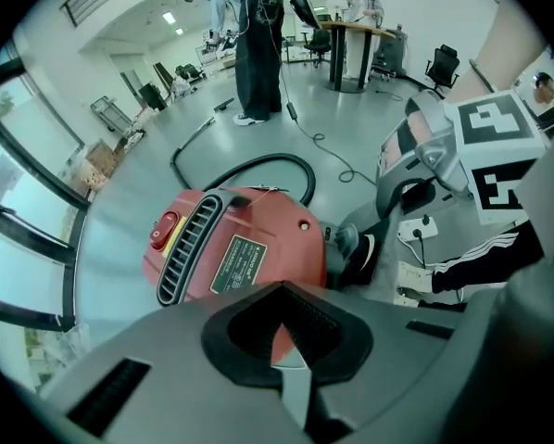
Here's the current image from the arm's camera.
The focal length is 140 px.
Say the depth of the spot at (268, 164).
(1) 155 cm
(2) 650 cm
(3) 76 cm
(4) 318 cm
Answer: 3
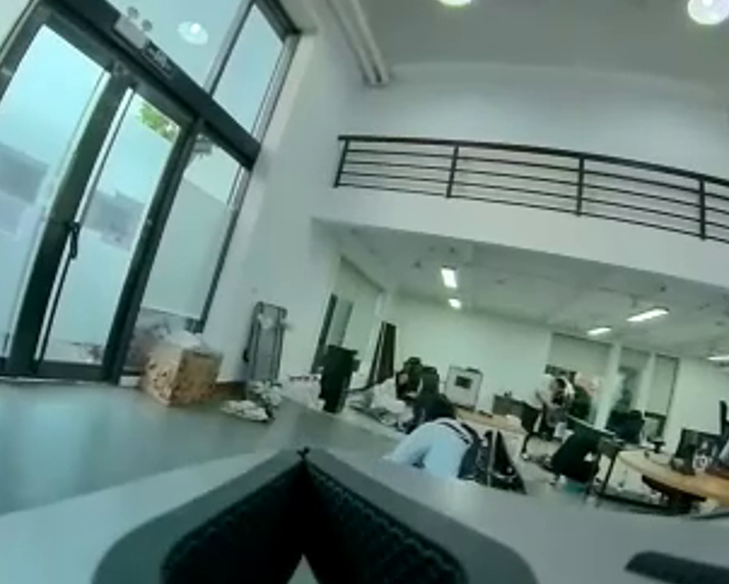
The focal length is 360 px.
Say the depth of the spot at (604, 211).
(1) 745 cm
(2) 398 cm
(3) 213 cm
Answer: 2
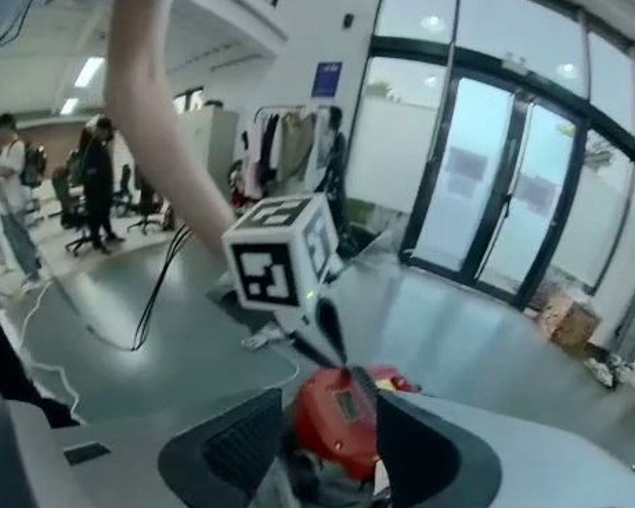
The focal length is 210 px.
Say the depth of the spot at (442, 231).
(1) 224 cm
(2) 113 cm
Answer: 1
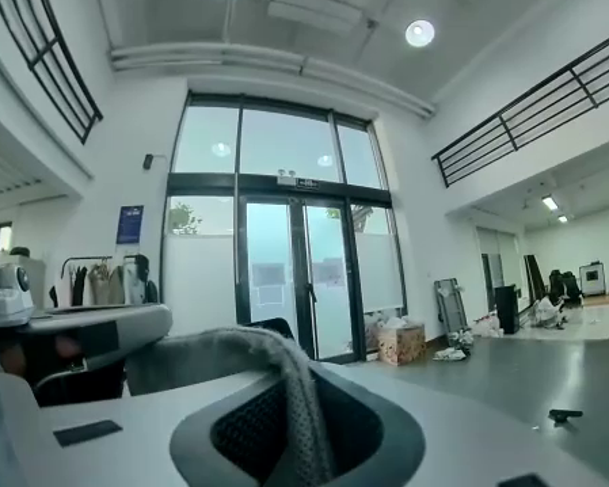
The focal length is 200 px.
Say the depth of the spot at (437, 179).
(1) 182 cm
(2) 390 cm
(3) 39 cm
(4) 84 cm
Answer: 2
